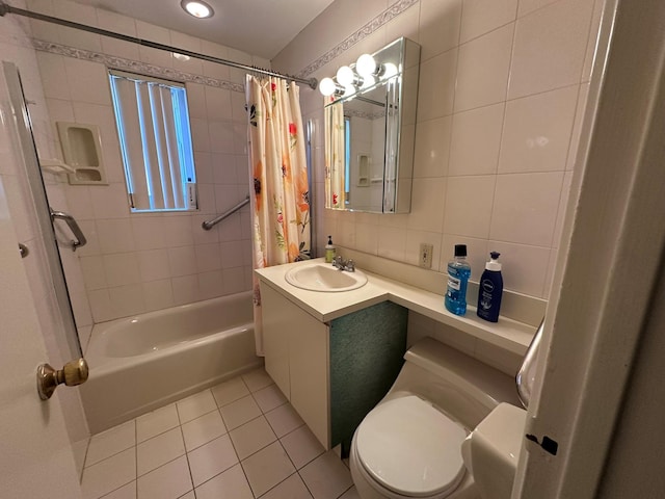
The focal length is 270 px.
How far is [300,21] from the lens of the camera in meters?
1.66

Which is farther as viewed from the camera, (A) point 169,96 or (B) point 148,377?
(A) point 169,96

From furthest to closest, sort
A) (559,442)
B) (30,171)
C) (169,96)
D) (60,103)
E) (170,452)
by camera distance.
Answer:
(169,96) > (60,103) > (170,452) > (30,171) > (559,442)

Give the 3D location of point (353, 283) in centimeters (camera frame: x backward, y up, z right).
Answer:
(-138, -18, 11)

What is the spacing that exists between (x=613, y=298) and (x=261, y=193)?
1.59 metres

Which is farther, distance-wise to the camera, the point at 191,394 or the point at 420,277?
the point at 191,394

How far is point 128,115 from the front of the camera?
179cm

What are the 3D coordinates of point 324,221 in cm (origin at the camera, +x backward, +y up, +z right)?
(-182, 19, -5)

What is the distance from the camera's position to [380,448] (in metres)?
0.87

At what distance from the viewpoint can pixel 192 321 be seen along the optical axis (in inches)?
85.3

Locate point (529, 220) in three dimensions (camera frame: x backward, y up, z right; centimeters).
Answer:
(-89, 10, 66)

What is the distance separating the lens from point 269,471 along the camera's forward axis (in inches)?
48.4

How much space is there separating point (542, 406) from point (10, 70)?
71.9 inches

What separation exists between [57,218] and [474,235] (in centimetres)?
203

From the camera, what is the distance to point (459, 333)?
1134mm

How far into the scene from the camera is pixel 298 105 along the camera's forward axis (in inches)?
65.2

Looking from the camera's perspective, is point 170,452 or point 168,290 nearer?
point 170,452

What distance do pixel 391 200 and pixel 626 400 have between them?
1.11m

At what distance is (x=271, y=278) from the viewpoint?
55.9 inches

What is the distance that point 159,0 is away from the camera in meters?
1.48

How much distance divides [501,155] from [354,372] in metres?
1.04

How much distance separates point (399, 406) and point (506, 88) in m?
1.21

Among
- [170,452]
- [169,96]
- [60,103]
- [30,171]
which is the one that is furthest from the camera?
[169,96]
